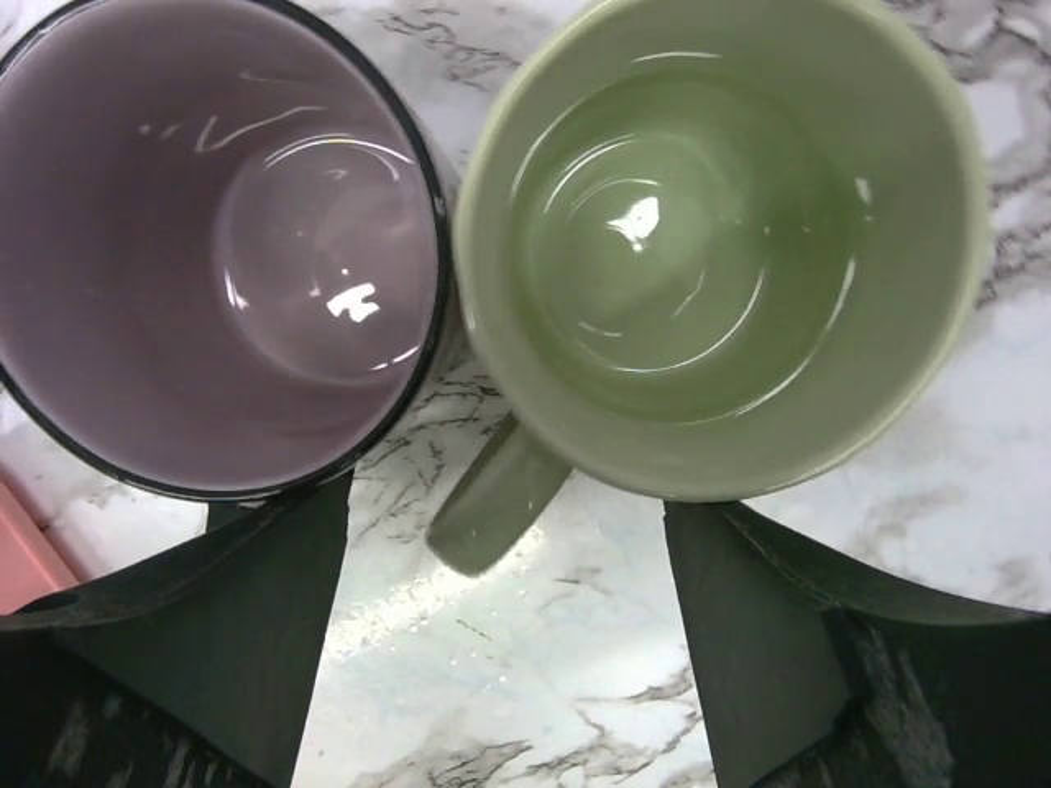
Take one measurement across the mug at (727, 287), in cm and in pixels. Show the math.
True size ≈ 8.7 cm
Endpoints: (460, 287), (976, 287)
Apparent size = 976 − 460 = 516 px
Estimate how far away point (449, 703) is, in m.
0.224
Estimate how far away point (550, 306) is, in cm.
16.6
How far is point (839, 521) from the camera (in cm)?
20.6
